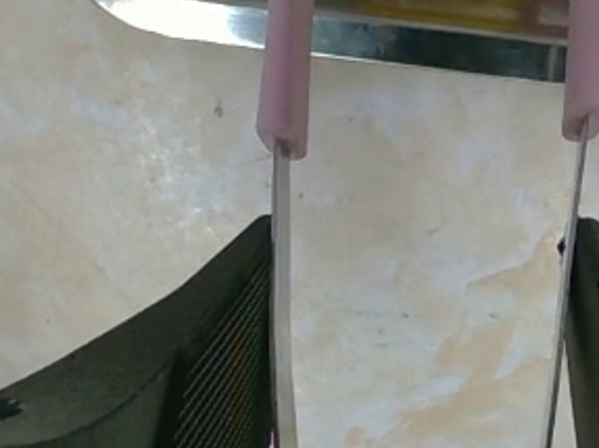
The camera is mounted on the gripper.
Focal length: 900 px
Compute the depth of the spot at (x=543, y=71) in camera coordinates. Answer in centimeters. Approximately 20 cm.
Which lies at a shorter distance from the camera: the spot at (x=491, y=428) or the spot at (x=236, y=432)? Looks like the spot at (x=236, y=432).
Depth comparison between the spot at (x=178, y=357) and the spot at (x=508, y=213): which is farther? The spot at (x=508, y=213) is more distant.
